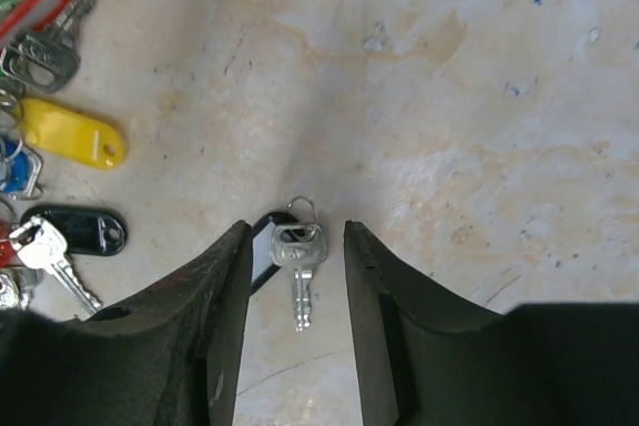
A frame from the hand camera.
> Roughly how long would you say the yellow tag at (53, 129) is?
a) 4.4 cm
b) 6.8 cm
a)
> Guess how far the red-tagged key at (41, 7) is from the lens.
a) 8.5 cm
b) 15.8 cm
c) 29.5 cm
b)
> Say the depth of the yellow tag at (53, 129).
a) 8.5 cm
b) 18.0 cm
b)
